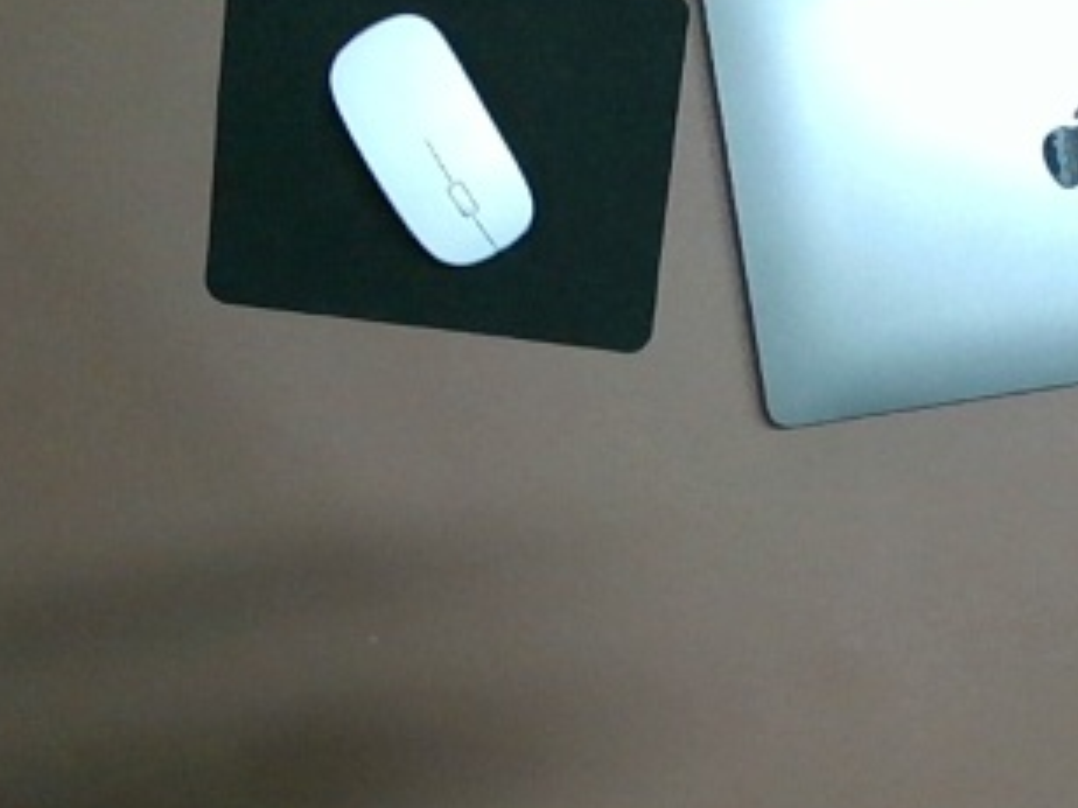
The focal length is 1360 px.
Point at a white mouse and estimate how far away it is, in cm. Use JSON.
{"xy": [418, 120], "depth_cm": 59.3}
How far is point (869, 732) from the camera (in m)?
0.65
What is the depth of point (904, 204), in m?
0.61
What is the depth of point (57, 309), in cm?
62.8
